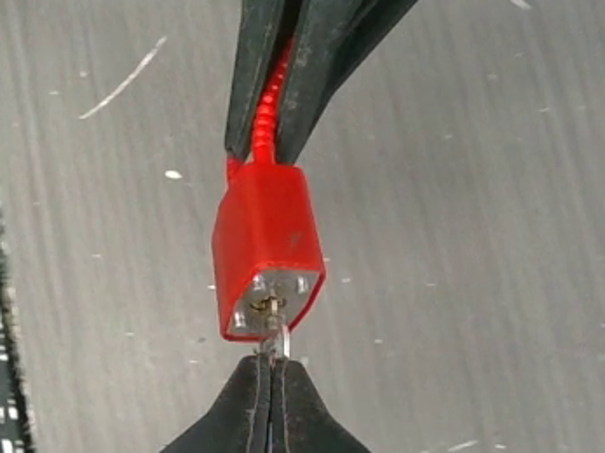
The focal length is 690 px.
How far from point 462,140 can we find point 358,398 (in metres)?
0.19

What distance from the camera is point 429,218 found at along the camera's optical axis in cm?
46.3

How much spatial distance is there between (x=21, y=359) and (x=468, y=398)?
0.29 metres

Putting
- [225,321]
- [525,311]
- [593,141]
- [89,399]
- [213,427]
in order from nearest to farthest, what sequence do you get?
[213,427] < [225,321] < [89,399] < [525,311] < [593,141]

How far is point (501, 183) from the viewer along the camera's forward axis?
472 millimetres

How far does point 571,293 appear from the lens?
0.46 meters

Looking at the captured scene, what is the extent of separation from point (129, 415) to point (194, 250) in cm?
11.4

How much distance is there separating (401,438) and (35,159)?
30.1 centimetres

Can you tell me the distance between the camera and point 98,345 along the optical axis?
0.43 m

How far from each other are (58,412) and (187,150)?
18.9cm

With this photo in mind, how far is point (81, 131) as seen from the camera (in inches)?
18.08

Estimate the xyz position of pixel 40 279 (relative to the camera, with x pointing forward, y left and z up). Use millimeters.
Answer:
(436, 169, -34)

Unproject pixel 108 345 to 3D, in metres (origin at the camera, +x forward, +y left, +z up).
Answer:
(0.430, 0.124, -0.076)

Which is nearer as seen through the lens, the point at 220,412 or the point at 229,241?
the point at 220,412

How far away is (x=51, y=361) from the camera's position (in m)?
0.42

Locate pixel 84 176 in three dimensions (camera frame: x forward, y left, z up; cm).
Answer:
(45.3, 14.4, 3.2)

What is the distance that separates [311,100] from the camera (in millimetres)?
176

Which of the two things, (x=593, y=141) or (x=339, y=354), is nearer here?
(x=339, y=354)

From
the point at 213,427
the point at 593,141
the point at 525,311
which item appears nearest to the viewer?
the point at 213,427

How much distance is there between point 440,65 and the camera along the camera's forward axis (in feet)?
1.60

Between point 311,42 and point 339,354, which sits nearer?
point 311,42

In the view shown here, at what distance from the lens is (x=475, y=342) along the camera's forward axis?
44.7 cm

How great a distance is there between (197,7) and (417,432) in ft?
1.06
